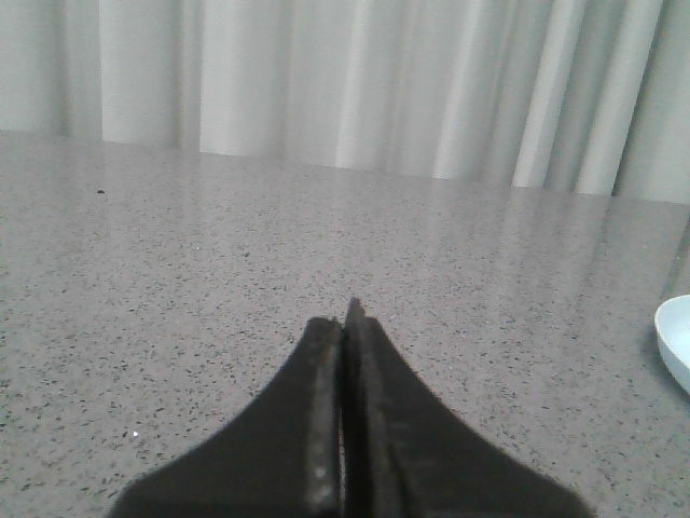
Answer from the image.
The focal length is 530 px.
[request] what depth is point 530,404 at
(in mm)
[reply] About 264 mm
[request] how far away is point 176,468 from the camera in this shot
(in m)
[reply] About 0.062 m
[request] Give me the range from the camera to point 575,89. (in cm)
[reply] About 67.5 cm
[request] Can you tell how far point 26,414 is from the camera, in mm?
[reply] About 223 mm
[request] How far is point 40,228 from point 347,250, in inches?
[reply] About 9.4 in
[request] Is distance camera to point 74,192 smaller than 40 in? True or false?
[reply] True
